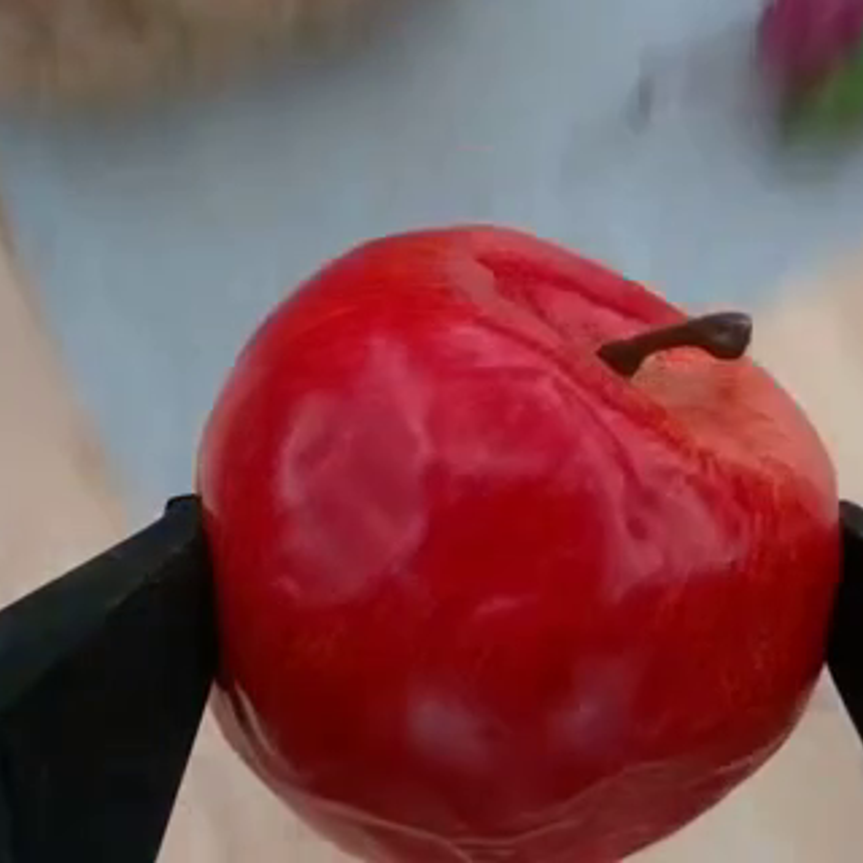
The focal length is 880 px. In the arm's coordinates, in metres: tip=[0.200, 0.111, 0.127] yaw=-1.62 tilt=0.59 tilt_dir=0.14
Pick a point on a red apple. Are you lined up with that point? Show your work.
Red apple: at (519, 548)
Going straight down, the gripper lands at: (528, 533)
Error right in the picture ≈ 0.000 m
Error up in the picture ≈ -0.003 m
Picture right, in the arm's axes = (cos(yaw), sin(yaw)) = (cos(-1.62), sin(-1.62)) = (-0.049, -0.999)
Picture up, in the arm's axes = (-sin(yaw), cos(yaw)) = (0.999, -0.049)
Move = error right × picture right + error up × picture up = 0.000 × (-0.049, -0.999) + (-0.003) × (0.999, -0.049) = (-0.003, 0.000) m
Target = tip + move = (0.200, 0.111) + (-0.003, 0.000) = (0.197, 0.111) m
Distance to move = √((-0.003)² + 0.000²) = 0.003 m
Lined up (within 0.02 m)? 0.003 < 0.02, so yes
